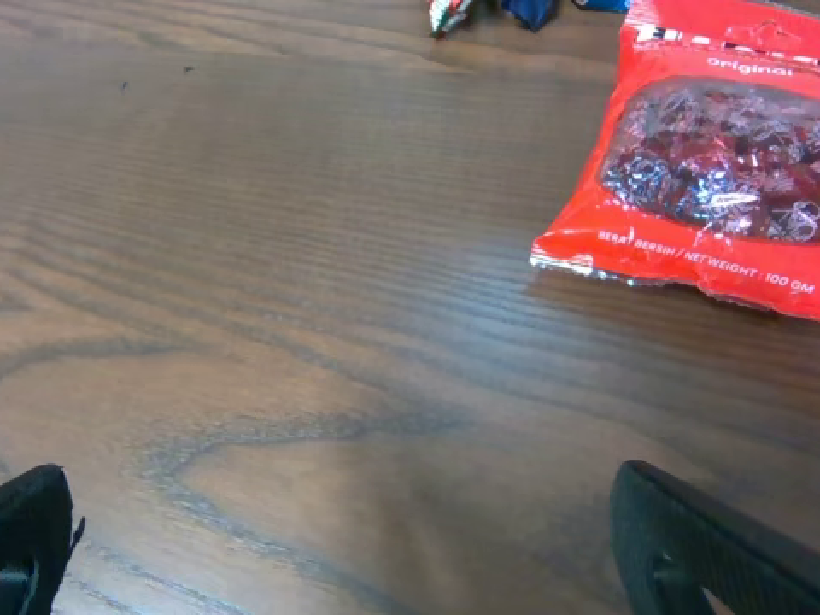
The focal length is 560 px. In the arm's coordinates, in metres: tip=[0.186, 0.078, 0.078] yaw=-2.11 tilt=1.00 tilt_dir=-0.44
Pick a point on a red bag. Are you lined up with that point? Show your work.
Red bag: pixel (725, 204)
Going straight down, the gripper lands at: (375, 572)
Error right in the image ~ 0.122 m
Error up in the image ~ 0.104 m
Image right, in the arm's axes = (cos(yaw), sin(yaw)) = (cos(-2.11), sin(-2.11)) = (-0.513, -0.858)
Image up, in the arm's axes = (-sin(yaw), cos(yaw)) = (0.858, -0.513)
Move = error right * image right + error up * image up = 0.122 * (-0.513, -0.858) + 0.104 * (0.858, -0.513) = (0.027, -0.158) m
Goal = tip + move = (0.186, 0.078) + (0.027, -0.158) = (0.213, -0.080) m
Distance to move = sqrt(0.027**2 + (-0.158)**2) = 0.160 m
Lined up (within 0.02 m)? 0.160 >= 0.02, so no
